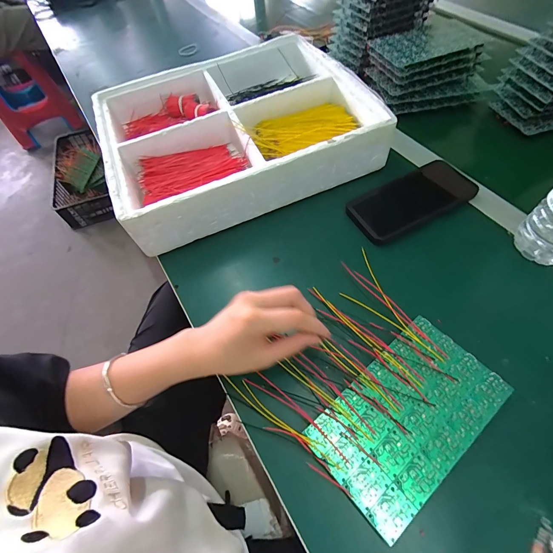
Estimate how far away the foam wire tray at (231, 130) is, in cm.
48.8
